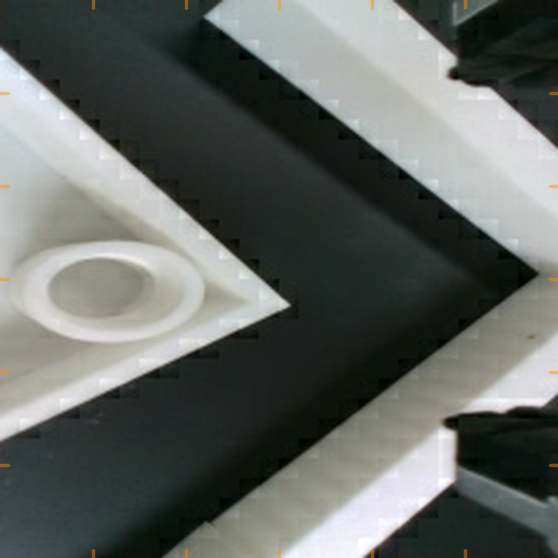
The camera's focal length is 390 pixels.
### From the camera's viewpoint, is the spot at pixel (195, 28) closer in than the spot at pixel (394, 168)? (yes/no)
yes

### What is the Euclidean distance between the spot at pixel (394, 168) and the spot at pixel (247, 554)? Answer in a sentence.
The Euclidean distance from the spot at pixel (394, 168) to the spot at pixel (247, 554) measures 0.163 metres.

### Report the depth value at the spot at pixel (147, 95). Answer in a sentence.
The z-distance from the camera to the spot at pixel (147, 95) is 0.151 metres.

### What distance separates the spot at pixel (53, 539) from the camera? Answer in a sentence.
The spot at pixel (53, 539) lies at roughly 0.150 metres from the camera.

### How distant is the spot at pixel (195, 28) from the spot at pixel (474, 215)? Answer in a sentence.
The distance separating the spot at pixel (474, 215) and the spot at pixel (195, 28) is roughly 0.104 metres.

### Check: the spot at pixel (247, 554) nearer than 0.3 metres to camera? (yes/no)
yes

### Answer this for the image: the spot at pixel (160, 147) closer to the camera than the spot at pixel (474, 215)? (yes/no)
yes

